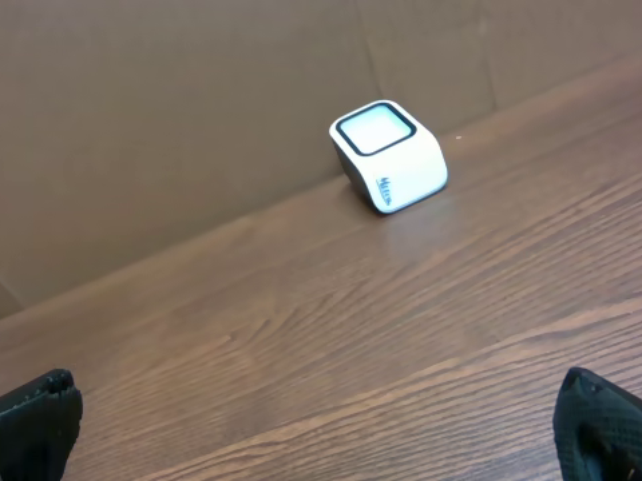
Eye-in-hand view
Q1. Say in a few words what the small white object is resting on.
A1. on a wooden surface

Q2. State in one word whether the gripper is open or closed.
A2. open

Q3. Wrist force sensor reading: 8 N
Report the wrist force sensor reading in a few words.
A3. 8 N

Q4. Please compute the straight-line distance between the spot @ (x=389, y=155) and pixel (x=558, y=111).
A4. 240 millimeters

Q5. How much extra depth does pixel (x=22, y=174) have over pixel (x=550, y=309)?
A5. 282 millimeters

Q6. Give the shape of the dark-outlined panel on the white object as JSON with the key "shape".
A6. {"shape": "square"}

